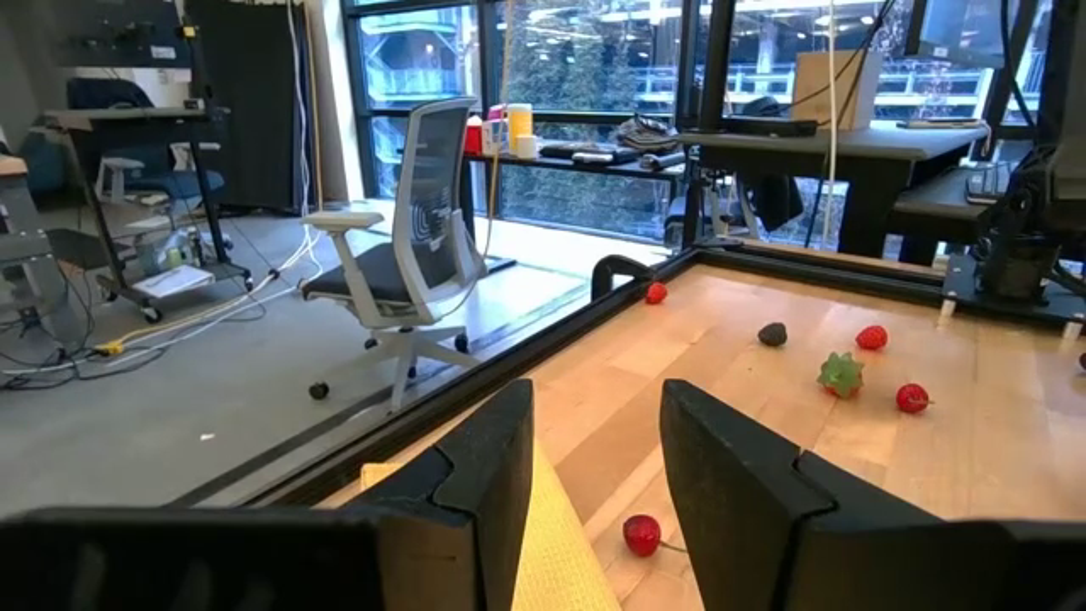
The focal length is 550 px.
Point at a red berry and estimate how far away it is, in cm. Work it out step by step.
Position in the image: (642, 535)
Endpoints: (642, 515), (642, 557)
Size in the image = 557 - 515 = 42 px
Physical size: about 2.3 cm
Distance = focal length * physical size / size in the image = 550 * 2.3 / 42 = 30.1 cm
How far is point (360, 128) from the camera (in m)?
4.477
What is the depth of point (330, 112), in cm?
424.1
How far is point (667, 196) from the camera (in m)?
3.618
